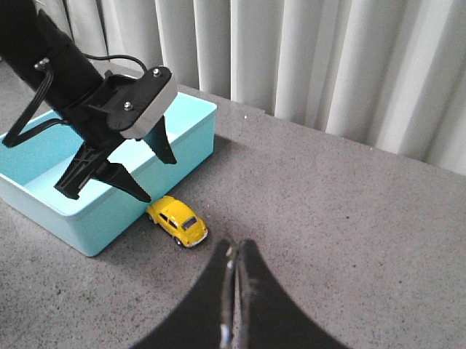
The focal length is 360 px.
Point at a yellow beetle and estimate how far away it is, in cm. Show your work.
Position in the image: (169, 212)
Opposite edges: (167, 232), (189, 208)
Span in pixels = √((189 - 167)² + (232 - 208)²) = 33 px
Physical span ≈ 4.8 cm
Depth = focal length · physical span / span in pixels = 360 · 4.8 / 33 = 52.4 cm
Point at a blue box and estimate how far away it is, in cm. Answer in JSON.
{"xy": [88, 222], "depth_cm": 46.3}
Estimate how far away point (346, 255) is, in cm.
50.8
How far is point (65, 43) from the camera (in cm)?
31.1
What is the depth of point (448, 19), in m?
0.527
